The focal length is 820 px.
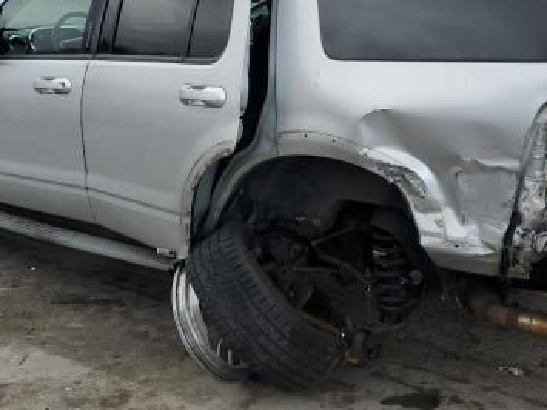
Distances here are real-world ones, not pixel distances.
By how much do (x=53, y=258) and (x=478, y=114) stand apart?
3.28m

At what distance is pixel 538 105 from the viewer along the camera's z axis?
8.45 feet

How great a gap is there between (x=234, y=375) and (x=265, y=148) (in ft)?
3.22

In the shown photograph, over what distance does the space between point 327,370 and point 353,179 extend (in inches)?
30.2

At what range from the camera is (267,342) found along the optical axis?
3178 mm

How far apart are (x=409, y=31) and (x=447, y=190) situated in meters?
0.59

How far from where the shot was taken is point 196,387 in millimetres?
3525

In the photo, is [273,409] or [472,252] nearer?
[472,252]

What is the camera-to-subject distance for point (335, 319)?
11.5 feet

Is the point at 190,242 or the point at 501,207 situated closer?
the point at 501,207

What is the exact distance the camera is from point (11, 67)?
4186 millimetres

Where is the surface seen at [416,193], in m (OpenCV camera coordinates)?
(0.50, -0.04, 2.85)

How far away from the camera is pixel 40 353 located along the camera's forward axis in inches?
151

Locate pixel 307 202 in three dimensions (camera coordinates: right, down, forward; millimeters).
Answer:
(137, -10, 3316)

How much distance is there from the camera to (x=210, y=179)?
3457 mm

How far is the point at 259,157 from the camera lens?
10.7ft

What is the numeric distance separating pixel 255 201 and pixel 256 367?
0.70 meters

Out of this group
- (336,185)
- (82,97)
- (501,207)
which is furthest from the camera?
(82,97)

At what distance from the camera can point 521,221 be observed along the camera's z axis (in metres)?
2.71

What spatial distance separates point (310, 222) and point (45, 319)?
166 cm

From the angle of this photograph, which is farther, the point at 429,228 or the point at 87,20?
the point at 87,20

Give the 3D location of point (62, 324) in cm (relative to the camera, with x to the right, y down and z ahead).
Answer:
(-105, 59, 416)

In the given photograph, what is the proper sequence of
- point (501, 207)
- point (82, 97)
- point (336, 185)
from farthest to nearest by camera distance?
point (82, 97) > point (336, 185) > point (501, 207)
